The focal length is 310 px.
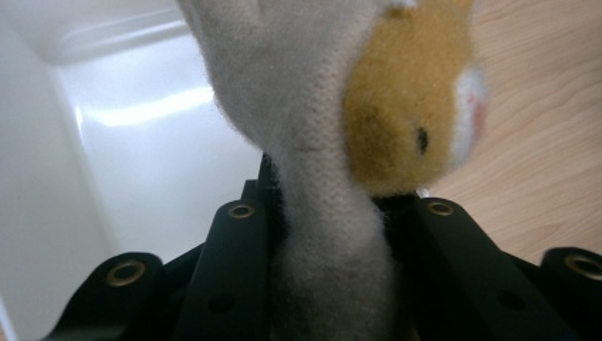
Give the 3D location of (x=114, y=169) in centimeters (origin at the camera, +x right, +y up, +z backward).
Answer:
(-13.3, 0.0, -22.0)

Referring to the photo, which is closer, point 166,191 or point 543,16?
point 166,191

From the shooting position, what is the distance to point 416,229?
0.074 meters

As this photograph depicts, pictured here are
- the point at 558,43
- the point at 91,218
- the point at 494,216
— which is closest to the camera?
the point at 91,218

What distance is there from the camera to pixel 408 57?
6.4cm

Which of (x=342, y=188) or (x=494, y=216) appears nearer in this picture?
(x=342, y=188)

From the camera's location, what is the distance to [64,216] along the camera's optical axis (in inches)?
8.06

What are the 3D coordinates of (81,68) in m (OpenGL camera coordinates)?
(-0.160, 0.074, -0.223)

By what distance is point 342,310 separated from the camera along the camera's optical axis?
0.238 feet

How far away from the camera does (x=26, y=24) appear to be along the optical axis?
212mm

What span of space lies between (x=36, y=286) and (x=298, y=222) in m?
0.208

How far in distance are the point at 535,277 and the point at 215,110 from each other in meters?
0.220

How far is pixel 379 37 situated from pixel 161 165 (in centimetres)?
20.3

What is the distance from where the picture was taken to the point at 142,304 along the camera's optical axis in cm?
5.3

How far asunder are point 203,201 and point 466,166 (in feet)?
0.767

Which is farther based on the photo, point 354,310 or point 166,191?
point 166,191

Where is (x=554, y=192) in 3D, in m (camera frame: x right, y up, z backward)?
(0.251, -0.022, -0.300)

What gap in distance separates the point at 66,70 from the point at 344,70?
0.793ft

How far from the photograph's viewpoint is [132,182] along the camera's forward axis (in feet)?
0.727

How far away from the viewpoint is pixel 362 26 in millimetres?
64

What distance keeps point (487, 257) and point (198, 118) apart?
216 millimetres

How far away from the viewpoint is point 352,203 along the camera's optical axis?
71 mm

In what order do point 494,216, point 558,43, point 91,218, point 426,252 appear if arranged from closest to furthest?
1. point 426,252
2. point 91,218
3. point 494,216
4. point 558,43
